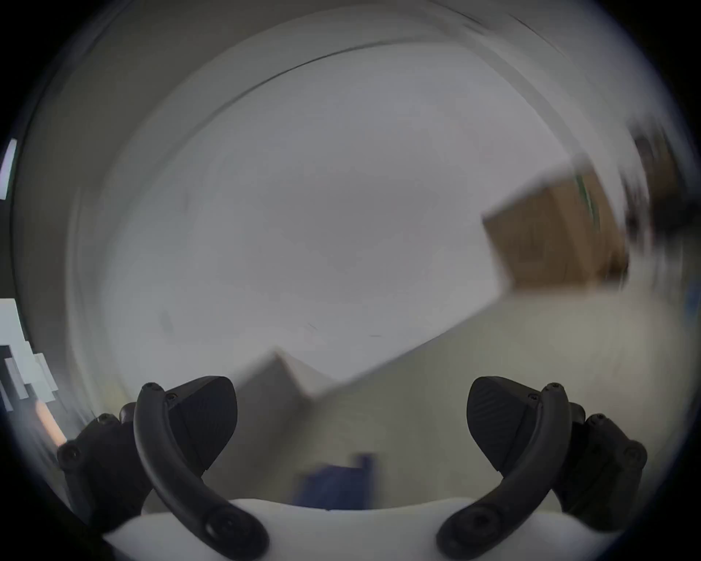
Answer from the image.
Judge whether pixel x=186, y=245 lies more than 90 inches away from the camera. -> no
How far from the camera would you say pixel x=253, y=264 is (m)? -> about 1.309 meters
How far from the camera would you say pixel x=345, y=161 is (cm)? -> about 121.2 centimeters
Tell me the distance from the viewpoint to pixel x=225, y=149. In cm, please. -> about 139.4 centimeters
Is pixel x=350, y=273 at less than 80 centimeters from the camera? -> no
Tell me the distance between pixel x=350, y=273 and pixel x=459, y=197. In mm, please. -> about 832 millimeters
